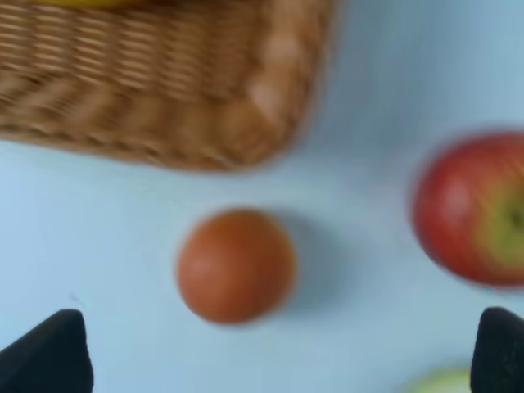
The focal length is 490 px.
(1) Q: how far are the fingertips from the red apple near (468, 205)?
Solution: 13 cm
